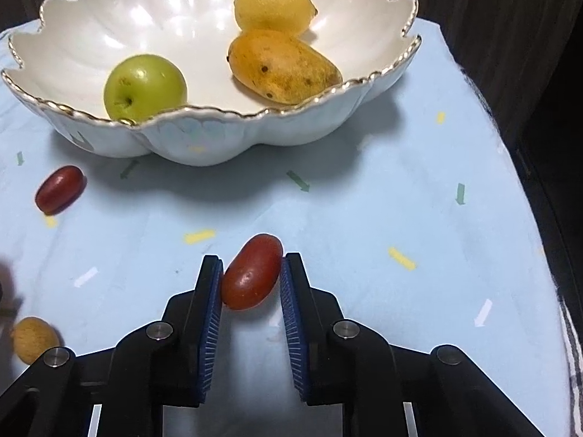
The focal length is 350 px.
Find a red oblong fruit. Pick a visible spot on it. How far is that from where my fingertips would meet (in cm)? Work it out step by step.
Where the fingertips would meet: pixel (252, 269), depth ≈ 12.9 cm
Red oblong fruit: pixel (252, 280), depth ≈ 11.2 cm
Forward = object depth - fingertip depth = 11.2 - 12.9 = -1.7 cm
Right of the fingertips ≈ 0.0 cm
Down from the fingertips ≈ -0.1 cm
Distance = sqrt(forward^2 + right^2 + down^2) = sqrt((-1.7)^2 + 0.0^2 + (-0.1)^2) = 1.7 cm
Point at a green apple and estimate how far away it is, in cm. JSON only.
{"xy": [145, 87], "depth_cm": 17.3}
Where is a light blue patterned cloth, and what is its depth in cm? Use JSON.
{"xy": [413, 192], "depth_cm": 17.2}
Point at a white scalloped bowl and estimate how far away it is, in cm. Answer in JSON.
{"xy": [201, 139], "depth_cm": 13.4}
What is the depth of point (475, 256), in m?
0.142
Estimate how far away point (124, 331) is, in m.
0.134
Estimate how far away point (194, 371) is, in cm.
6.5
